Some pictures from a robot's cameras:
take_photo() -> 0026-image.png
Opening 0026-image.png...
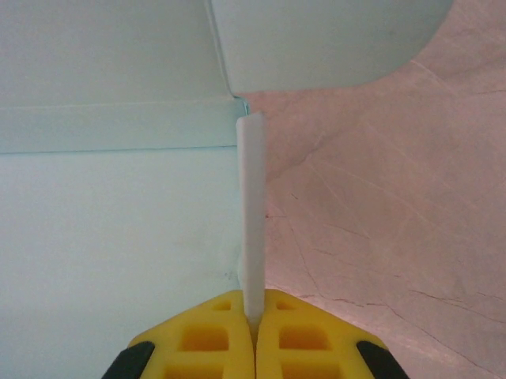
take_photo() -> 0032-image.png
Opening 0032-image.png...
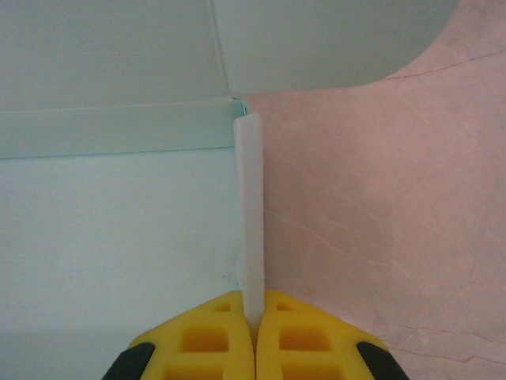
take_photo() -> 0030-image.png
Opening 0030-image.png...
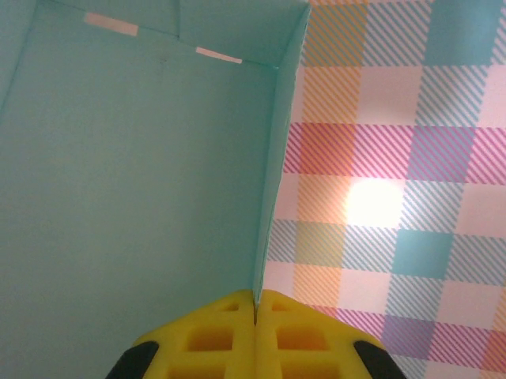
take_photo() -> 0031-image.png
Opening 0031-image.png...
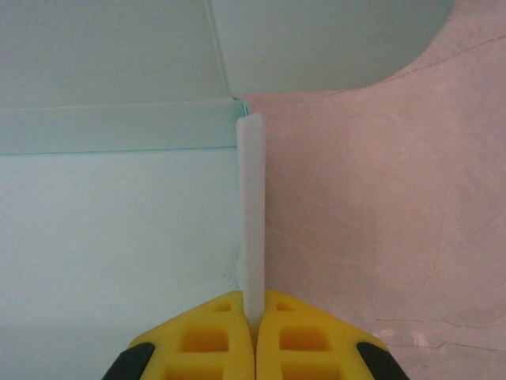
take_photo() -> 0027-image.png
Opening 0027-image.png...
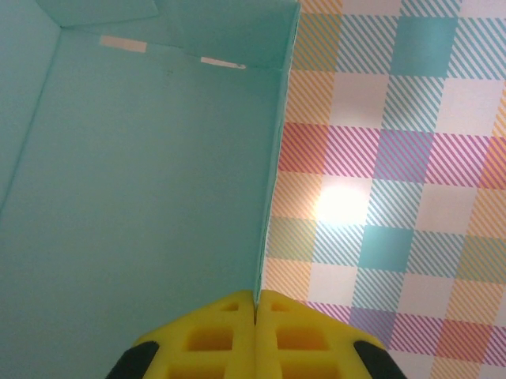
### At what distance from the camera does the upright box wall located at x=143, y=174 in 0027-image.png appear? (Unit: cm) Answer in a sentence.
From the look of it, the upright box wall located at x=143, y=174 in 0027-image.png is 12.3 cm from the camera.

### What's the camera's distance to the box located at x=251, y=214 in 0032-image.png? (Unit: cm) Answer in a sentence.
The box located at x=251, y=214 in 0032-image.png lies at roughly 7.5 cm from the camera.

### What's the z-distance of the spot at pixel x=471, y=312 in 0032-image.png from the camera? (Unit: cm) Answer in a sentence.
The camera depth at the spot at pixel x=471, y=312 in 0032-image.png is 11.0 cm.

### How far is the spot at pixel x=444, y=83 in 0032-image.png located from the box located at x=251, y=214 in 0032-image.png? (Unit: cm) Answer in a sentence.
The distance separating the spot at pixel x=444, y=83 in 0032-image.png and the box located at x=251, y=214 in 0032-image.png is roughly 8.1 cm.

